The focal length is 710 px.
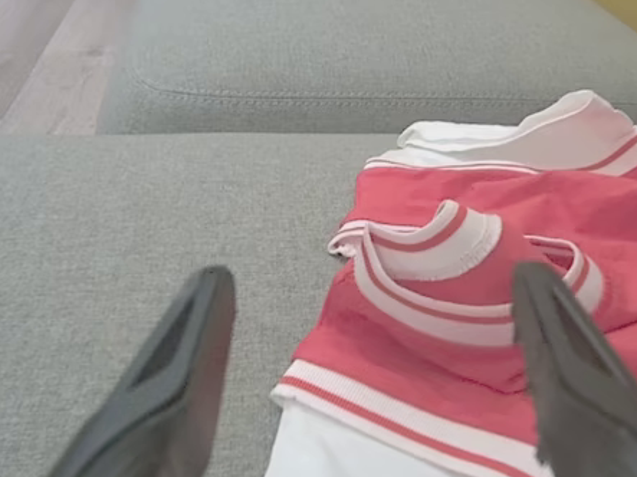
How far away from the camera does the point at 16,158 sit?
0.40 meters

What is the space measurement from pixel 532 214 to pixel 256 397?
162 mm

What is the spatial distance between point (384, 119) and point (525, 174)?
25.0 cm

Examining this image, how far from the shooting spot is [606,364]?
8.2 centimetres

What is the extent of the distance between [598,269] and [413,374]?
8.0 cm

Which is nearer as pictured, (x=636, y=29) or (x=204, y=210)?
(x=204, y=210)

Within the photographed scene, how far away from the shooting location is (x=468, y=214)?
0.22 meters

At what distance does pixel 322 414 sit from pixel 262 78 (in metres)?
0.40

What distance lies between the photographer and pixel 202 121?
0.57 metres

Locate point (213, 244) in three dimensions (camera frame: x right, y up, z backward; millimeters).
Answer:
(-46, -3, -315)

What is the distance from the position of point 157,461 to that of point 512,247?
171 mm

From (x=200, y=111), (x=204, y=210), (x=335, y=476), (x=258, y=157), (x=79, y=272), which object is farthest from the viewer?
(x=200, y=111)

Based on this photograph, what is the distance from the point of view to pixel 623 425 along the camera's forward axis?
0.07 meters

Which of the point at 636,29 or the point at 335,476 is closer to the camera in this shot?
the point at 335,476

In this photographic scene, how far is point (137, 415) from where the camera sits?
8.0 centimetres

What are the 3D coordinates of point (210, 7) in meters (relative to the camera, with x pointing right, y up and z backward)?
(-0.102, 0.221, -0.676)

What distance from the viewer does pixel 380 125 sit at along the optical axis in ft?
1.94

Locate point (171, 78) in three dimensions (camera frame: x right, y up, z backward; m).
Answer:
(-0.120, 0.133, -0.588)

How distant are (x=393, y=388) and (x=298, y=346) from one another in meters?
0.04

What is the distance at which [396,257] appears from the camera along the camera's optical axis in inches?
8.73

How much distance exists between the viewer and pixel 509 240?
0.746ft

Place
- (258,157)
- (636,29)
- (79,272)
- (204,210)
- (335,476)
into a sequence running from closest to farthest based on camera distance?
(335,476), (79,272), (204,210), (258,157), (636,29)

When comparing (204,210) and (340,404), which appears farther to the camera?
(204,210)
